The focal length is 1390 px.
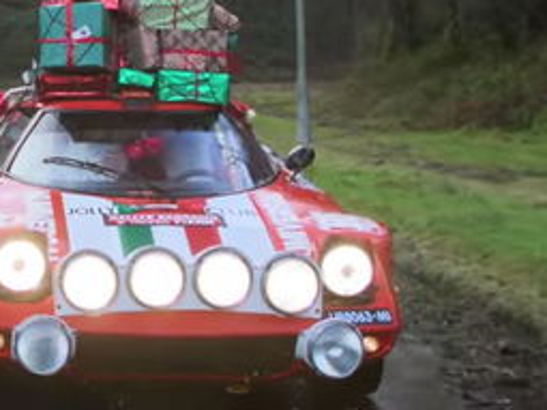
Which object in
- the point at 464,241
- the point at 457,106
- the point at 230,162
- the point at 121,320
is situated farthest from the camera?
the point at 457,106

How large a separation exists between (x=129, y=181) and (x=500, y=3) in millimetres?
26973

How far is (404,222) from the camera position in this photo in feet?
43.0

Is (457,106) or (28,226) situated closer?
(28,226)

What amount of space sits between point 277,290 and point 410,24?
32.9 m

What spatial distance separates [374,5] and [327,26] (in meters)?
17.4

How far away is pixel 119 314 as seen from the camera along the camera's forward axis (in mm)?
5708

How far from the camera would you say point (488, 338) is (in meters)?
8.47

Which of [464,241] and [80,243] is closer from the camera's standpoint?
[80,243]

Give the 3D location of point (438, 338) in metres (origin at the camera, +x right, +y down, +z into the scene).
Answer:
(0.97, 0.79, 8.43)

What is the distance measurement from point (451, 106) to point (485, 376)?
74.0 ft

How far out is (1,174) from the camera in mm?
7219

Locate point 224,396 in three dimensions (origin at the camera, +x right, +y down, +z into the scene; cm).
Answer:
(-24, 91, 666)

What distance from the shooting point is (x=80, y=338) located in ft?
18.5

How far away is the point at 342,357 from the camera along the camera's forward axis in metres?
5.79

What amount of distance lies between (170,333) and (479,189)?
34.9ft

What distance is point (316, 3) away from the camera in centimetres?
7448

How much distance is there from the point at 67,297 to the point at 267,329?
0.84 metres

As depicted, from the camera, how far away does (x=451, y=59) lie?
112 feet

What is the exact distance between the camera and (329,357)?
19.0 feet

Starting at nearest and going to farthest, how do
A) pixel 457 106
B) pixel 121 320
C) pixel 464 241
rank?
1. pixel 121 320
2. pixel 464 241
3. pixel 457 106

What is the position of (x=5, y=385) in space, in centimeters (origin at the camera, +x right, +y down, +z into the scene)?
(-128, 87, 656)

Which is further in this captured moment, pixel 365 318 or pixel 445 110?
pixel 445 110
